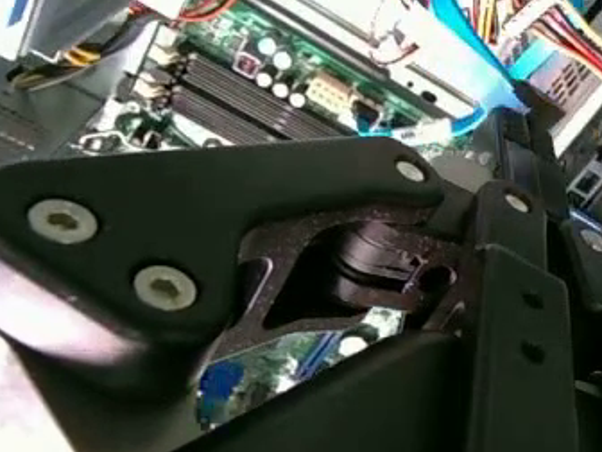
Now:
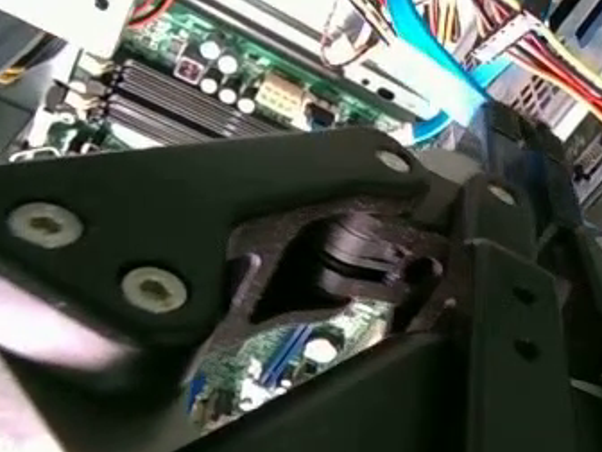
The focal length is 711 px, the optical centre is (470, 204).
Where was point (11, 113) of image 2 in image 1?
[84, 101]
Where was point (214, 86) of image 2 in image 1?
[268, 81]
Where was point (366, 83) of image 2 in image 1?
[410, 85]
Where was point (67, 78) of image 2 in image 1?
[136, 69]
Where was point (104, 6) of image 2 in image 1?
out of view
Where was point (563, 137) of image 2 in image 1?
[585, 120]
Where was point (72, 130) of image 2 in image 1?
[137, 119]
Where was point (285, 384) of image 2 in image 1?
hidden
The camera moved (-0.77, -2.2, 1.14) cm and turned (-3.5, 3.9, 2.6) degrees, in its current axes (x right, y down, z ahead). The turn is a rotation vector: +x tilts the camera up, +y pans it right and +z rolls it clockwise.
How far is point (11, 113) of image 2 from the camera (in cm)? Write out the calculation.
Same point in image 1: (84, 101)
Lens distortion: too large to triangulate
Depth by eye ≈ 33.4 cm
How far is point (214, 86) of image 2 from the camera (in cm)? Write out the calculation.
Same point in image 1: (268, 81)
Lens distortion: small
Without the rotation = (268, 81) rotated by (3.5, -3.9, -2.6) degrees = (205, 43)
Disparity in y = 43 - 86 = -43 px
Pixels from centre = 43 - 204 = -161 px
Depth = (focal length * move down - pixels from centre * move ahead) / disparity = (711 * (-2.2) - (-161) * 1.14) / (-43) = (-1564.2 - (-183.54)) / (-43) = -1380.66 / (-43) = 32.1 cm
